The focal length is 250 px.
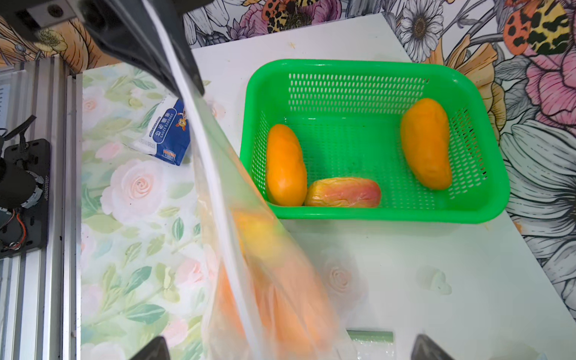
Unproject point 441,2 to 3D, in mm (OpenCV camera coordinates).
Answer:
(276, -295, 477)

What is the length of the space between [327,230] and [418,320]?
0.593ft

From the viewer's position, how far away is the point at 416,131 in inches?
16.75

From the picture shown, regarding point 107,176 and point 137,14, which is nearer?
point 137,14

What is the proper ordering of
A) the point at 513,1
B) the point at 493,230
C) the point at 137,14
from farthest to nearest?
the point at 493,230, the point at 513,1, the point at 137,14

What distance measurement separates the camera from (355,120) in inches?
19.82

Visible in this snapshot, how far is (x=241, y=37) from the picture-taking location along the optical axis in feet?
2.127

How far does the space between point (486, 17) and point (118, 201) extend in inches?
25.51

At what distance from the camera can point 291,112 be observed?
0.489m

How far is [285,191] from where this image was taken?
1.221 feet

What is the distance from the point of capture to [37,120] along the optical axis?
490 millimetres

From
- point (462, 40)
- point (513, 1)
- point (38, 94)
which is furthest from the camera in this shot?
point (38, 94)

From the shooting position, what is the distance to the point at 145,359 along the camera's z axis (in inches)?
2.99

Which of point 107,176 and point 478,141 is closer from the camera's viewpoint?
point 478,141

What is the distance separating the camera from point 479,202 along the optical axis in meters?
0.360

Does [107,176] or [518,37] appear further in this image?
[107,176]

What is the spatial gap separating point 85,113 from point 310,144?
17.26 inches

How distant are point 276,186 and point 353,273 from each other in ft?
0.571

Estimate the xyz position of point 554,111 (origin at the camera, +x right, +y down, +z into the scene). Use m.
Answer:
(0.362, -0.085, 0.348)

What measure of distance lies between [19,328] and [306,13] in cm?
77.2

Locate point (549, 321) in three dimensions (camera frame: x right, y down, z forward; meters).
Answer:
(0.393, 0.197, 0.358)

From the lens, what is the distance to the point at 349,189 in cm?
39.1

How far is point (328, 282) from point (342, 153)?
0.218 meters
